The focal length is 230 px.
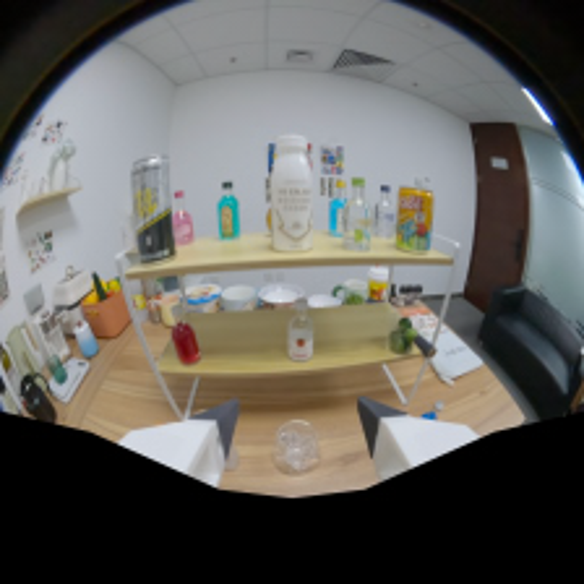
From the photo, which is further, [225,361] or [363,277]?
[363,277]

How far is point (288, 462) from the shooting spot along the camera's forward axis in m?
0.285

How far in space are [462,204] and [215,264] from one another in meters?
3.025

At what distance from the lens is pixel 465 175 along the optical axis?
1.886 meters

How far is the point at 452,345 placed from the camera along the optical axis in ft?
1.826

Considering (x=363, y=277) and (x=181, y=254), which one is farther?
(x=363, y=277)

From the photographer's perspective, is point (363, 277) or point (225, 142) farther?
point (363, 277)

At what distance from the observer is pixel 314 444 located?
28.8 centimetres

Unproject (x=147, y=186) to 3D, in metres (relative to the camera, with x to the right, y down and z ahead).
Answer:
(-0.177, -0.131, 0.212)

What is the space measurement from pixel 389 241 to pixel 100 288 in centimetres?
82.5

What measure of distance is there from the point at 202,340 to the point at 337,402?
309 mm

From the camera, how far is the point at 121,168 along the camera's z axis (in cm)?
96.4

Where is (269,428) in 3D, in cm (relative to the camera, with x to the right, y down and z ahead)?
(-4.4, 26.5, 38.9)

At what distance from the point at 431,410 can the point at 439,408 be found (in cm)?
12.8

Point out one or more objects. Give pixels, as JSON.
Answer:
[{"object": "glass", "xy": [298, 447]}]

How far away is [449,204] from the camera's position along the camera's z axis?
2037mm

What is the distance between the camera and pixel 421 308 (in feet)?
2.662

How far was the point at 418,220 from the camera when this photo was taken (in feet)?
0.862
